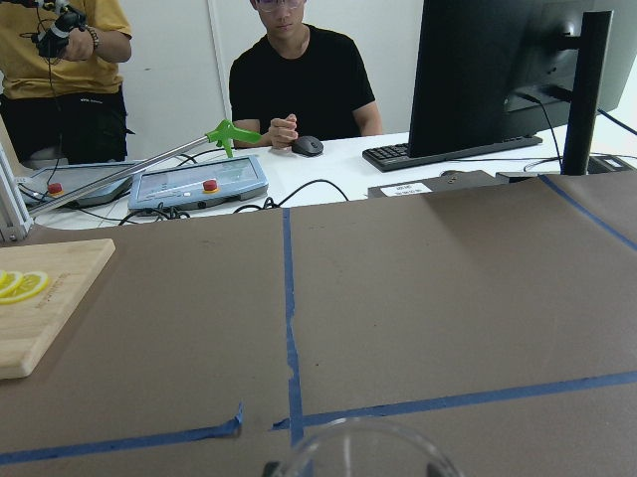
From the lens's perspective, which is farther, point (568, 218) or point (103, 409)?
point (568, 218)

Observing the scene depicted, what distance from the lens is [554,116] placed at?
0.839 metres

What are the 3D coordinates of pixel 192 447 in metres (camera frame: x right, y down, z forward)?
(-0.092, 0.154, 0.334)

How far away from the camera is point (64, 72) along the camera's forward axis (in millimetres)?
1539

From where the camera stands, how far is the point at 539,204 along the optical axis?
0.648m

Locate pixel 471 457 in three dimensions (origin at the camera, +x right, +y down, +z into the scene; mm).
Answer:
(103, 150, 311)

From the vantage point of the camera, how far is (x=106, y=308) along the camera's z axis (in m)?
0.500

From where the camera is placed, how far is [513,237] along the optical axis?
1.874ft

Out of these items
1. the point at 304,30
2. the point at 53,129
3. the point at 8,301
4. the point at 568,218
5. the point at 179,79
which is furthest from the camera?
the point at 179,79

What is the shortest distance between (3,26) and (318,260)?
155.0 cm

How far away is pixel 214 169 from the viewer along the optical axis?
1.115m

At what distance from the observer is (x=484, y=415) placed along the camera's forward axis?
34.1 centimetres

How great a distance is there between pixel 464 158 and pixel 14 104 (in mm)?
1482

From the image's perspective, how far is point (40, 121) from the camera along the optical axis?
158.3 centimetres

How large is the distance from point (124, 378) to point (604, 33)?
2.576ft

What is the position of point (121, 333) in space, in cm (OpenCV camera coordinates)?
(-19.7, 9.6, 45.9)

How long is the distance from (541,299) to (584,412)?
14.2cm

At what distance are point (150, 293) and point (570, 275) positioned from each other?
1.507ft

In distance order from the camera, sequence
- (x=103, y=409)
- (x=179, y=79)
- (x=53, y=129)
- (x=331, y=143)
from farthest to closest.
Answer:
(x=179, y=79) → (x=53, y=129) → (x=331, y=143) → (x=103, y=409)

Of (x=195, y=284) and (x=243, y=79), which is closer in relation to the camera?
(x=195, y=284)

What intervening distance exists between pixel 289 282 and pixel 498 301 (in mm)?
221

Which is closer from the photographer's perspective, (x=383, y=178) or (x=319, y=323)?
(x=319, y=323)

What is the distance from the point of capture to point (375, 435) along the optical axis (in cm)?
20.4
